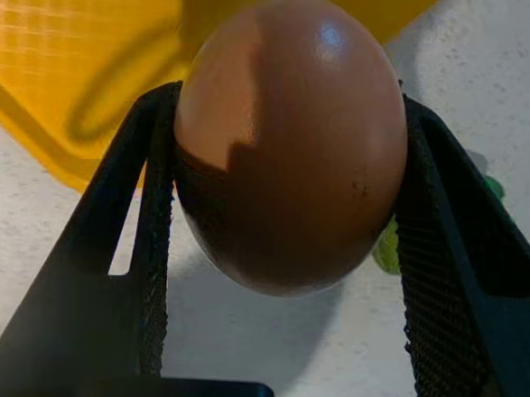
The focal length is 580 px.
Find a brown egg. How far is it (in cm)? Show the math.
Location: (292, 115)
Endpoints: (178, 144), (406, 144)
Size in the image = 406 - 178 = 228 px
True size ≈ 3.8 cm
Distance = focal length * true size / size in the image = 580 * 3.8 / 228 = 9.7 cm
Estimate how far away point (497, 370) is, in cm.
6.6
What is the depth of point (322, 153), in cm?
8.8
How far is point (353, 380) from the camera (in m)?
0.426
